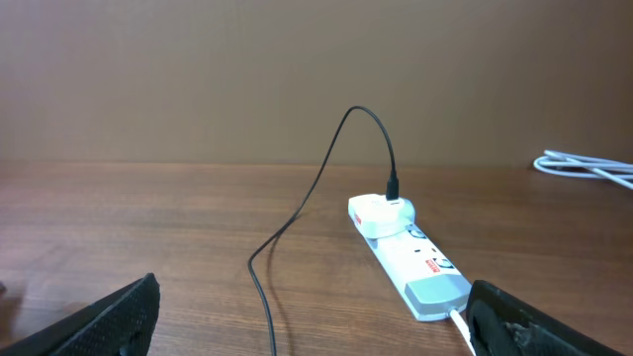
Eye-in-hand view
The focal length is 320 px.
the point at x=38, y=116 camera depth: 27 inches
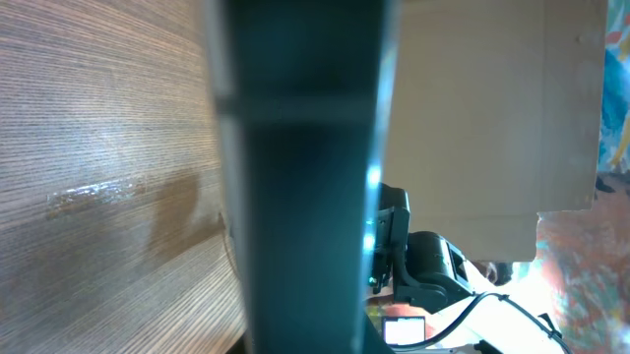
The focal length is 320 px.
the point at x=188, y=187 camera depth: 14 inches
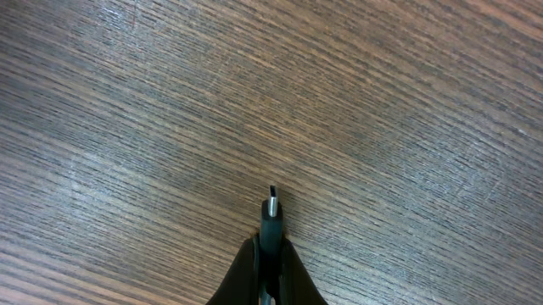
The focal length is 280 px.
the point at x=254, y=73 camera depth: 3 inches
